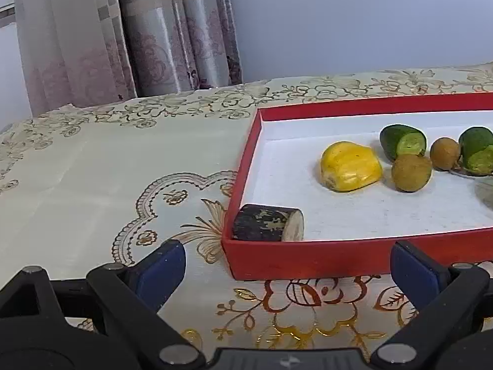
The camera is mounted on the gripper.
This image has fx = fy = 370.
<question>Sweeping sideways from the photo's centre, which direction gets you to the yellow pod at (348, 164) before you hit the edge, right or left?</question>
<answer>right</answer>
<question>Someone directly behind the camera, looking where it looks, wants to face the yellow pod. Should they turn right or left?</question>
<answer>right</answer>
